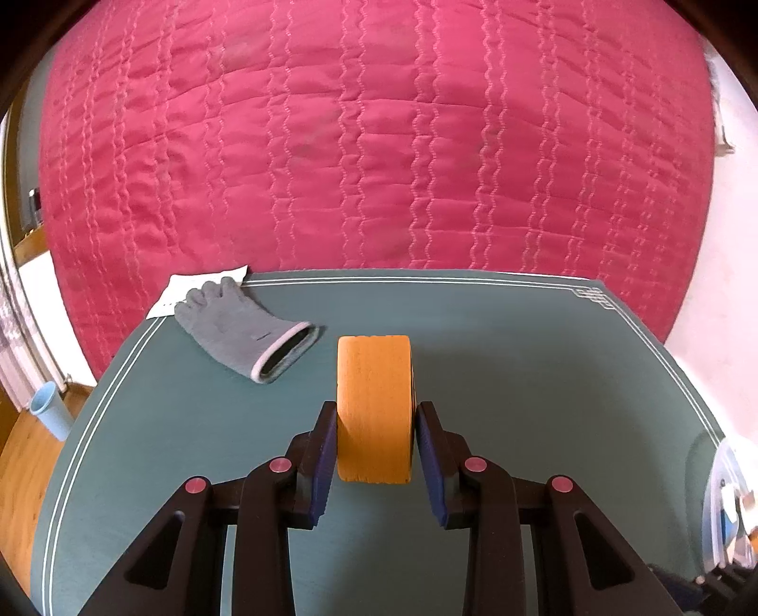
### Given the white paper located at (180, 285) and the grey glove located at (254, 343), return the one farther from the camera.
The white paper

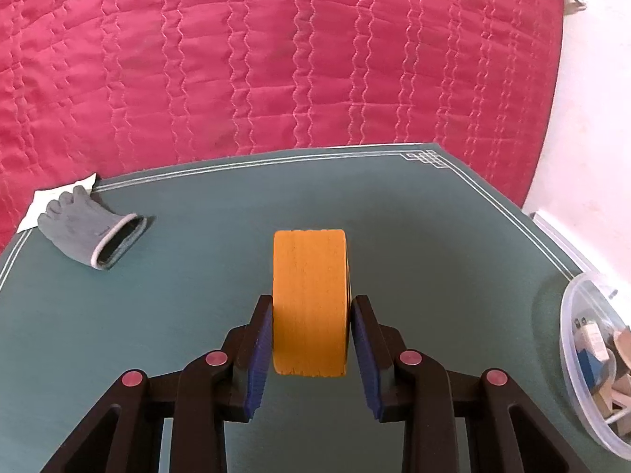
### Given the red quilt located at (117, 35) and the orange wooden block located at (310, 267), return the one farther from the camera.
The red quilt

